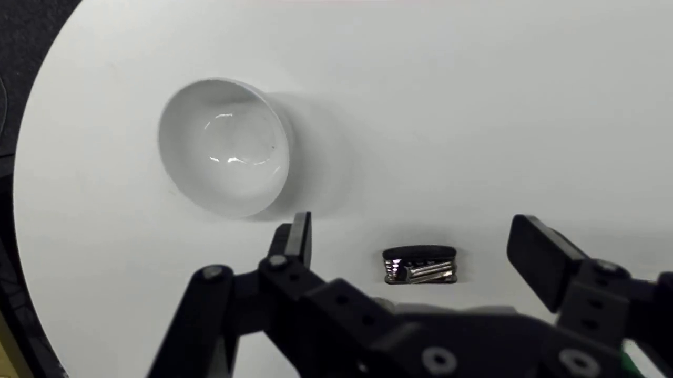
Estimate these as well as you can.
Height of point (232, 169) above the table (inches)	0.8
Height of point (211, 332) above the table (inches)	14.2
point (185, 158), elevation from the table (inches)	2.3
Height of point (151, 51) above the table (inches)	0.0
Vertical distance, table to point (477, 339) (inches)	13.8
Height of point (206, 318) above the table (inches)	14.1
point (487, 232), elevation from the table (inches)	0.0
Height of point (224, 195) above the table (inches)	1.8
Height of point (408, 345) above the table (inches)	14.3
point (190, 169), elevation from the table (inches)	2.3
